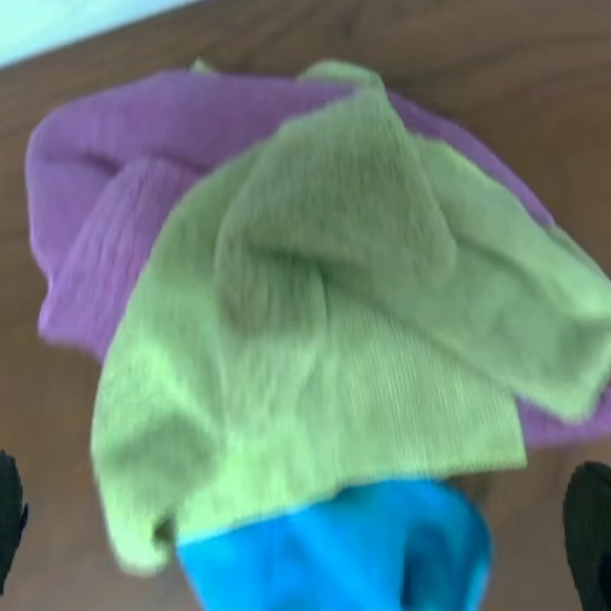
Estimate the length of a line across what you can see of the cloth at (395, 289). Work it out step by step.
Real size ≈ 20.8 cm
Opposite edges: (104, 372), (569, 241)
Apparent size = √((569 - 104)² + (372 - 241)²) = 483 px
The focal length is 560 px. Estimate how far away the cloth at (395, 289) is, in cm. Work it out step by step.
Depth = focal length · real size / apparent size = 560 · 20.8 / 483 = 24.1 cm
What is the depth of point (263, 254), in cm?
20.7
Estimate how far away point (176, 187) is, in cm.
24.2
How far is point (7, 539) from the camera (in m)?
0.092
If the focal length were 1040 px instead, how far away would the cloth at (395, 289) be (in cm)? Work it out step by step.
Depth = focal length · real size / apparent size = 1040 · 20.8 / 483 = 44.8 cm
